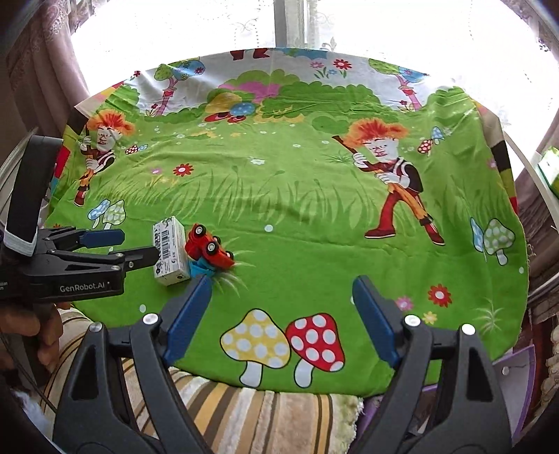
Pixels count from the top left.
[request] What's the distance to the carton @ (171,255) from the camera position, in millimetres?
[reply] roughly 201 mm
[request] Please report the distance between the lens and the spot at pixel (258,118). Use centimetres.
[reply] roughly 41.3 cm
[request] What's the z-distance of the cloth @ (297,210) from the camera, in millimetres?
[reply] roughly 262 mm
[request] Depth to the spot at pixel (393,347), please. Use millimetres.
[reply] roughly 61 mm
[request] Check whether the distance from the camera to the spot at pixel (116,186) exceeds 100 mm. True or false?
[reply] true
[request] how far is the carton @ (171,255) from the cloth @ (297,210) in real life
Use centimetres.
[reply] roughly 15.5 cm
